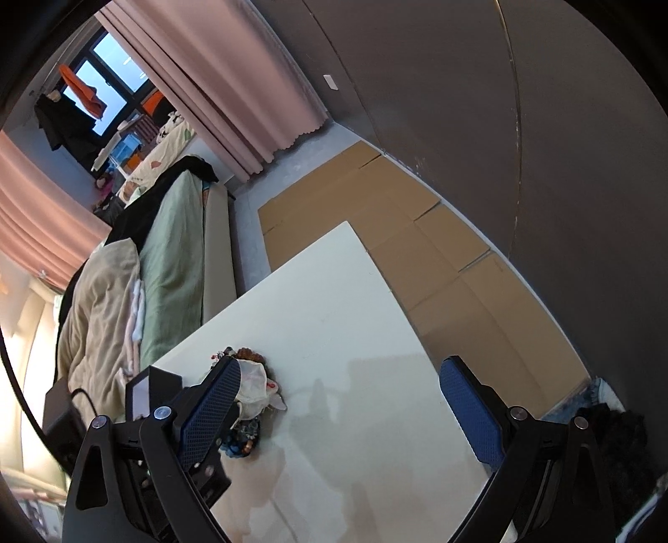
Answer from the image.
Operator: The point at (175, 342) or the point at (452, 422), which one's closer?
Robot: The point at (452, 422).
Operator: So how far away from us is the point at (266, 489) in this picture?
Robot: 18.9 centimeters.
Operator: So which is further, the point at (418, 457) or the point at (198, 174)?
Robot: The point at (198, 174).
Operator: The point at (200, 183) closer than 70 centimeters to the lens? Yes or no?
Robot: No.
Operator: dist the point at (198, 174) to the point at (320, 91)?
Robot: 83.4 centimeters.
Operator: Tell me the distance between the camera and the point at (320, 91).
Robot: 117.8 centimeters.
